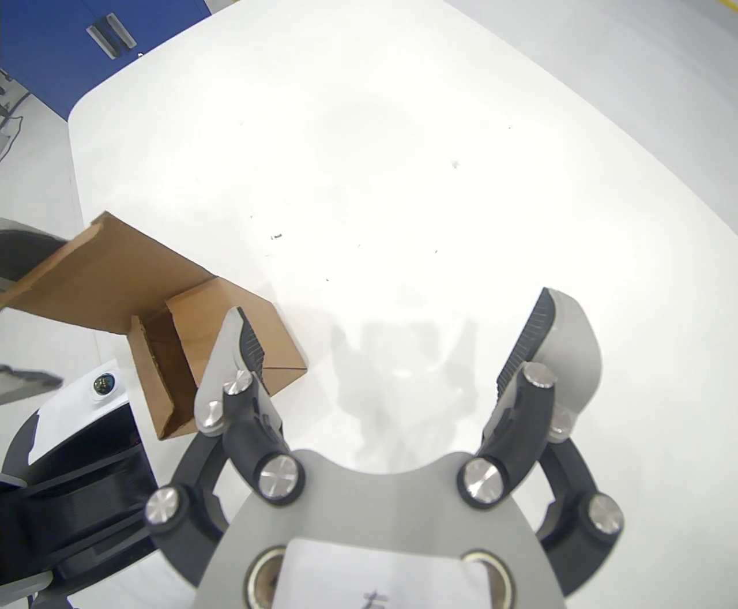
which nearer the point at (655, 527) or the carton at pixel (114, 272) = The carton at pixel (114, 272)
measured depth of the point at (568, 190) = 27.9 centimeters
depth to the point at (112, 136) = 36.4 centimeters
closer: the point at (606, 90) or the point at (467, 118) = The point at (467, 118)
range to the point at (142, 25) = 76.1 centimeters
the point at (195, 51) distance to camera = 40.9 centimeters
